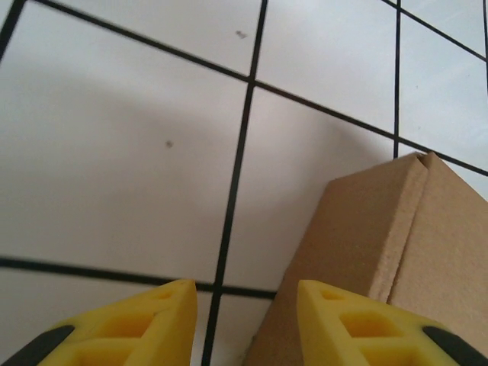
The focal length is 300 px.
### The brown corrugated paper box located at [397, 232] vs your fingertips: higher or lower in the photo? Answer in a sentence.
In the photo, the brown corrugated paper box located at [397, 232] appears higher than the fingertips.

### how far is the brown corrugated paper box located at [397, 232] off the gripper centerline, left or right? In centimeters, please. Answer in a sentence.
Centering the tool tip on the brown corrugated paper box located at [397, 232] calls for a sideways translation of 5 centimeters to the right.

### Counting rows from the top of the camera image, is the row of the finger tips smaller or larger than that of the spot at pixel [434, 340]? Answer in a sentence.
The row number is smaller for the finger tips.

